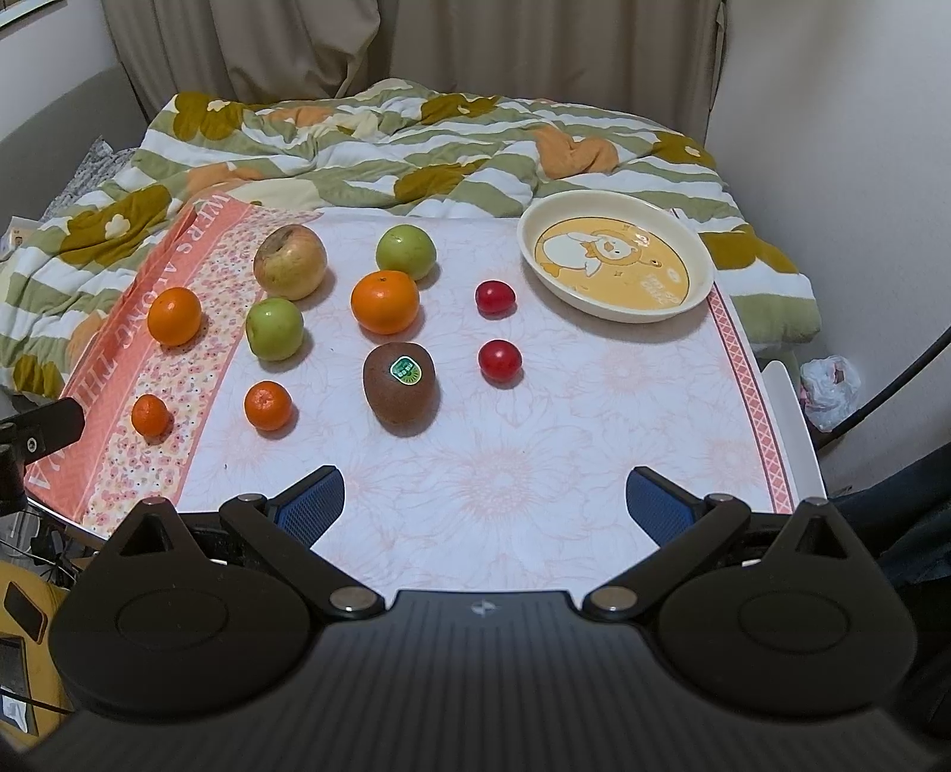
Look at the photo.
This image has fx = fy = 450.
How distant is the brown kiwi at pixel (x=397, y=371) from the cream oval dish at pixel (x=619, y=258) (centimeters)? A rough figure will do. 27 cm
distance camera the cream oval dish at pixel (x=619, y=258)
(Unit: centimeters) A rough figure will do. 44 cm
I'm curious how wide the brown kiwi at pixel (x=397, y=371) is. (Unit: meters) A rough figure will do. 0.05 m
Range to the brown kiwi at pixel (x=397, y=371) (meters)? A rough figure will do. 0.30 m
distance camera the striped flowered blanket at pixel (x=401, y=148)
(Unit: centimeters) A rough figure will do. 97 cm
